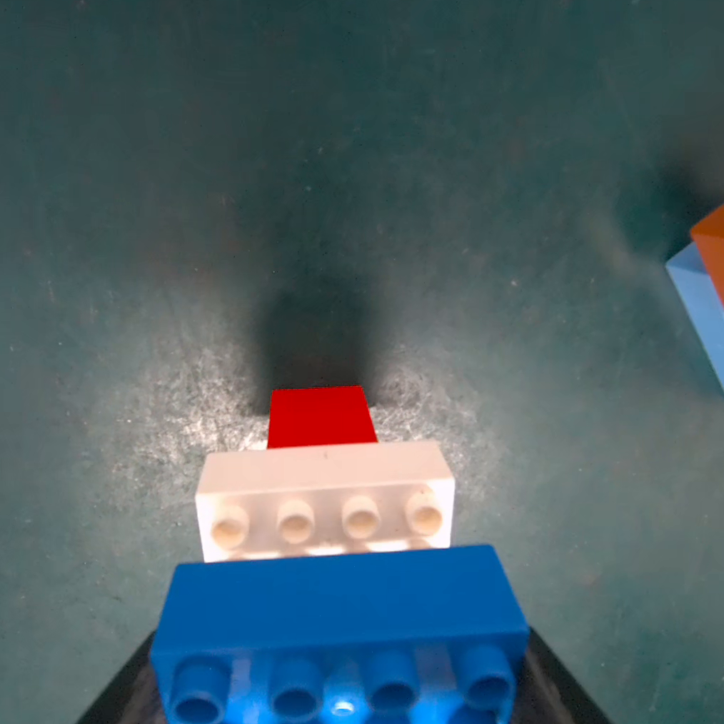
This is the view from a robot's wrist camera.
If you crop this photo from the bottom edge upward, is the blue brick at (x=315, y=660) the last of the two to be cut away, compared with the white building block at (x=320, y=500)? Answer: no
Picture a shutter sliding down over the image from the top. Which gets covered first: the blue brick at (x=315, y=660) or the white building block at (x=320, y=500)? Answer: the white building block
